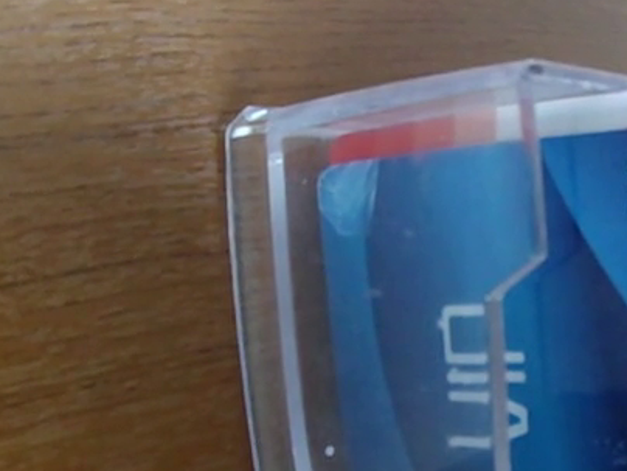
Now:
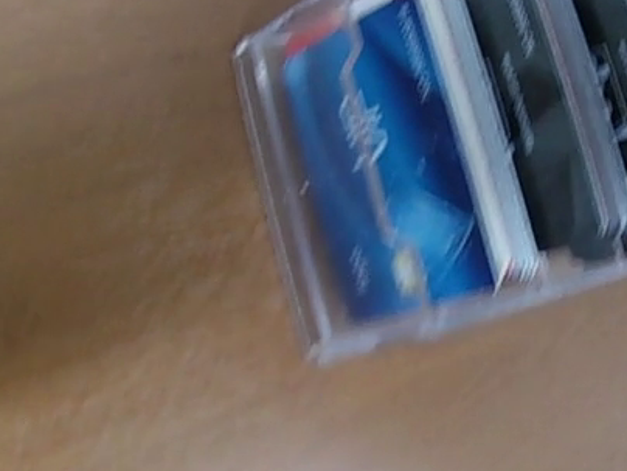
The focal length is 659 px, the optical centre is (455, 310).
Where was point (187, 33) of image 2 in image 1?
[138, 66]
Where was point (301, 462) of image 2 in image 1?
out of view
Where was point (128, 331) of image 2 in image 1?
out of view
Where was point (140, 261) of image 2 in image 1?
out of view
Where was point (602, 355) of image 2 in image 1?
out of view
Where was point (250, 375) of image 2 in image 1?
out of view
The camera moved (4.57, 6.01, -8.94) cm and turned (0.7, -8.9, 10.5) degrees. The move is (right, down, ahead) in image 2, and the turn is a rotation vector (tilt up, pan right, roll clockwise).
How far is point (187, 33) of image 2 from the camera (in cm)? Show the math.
In image 1: (138, 66)
Lens distortion: too large to triangulate
Depth ≈ 17.9 cm
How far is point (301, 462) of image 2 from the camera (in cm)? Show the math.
In image 1: out of view, so can't triangulate
Depth ≈ 19.1 cm
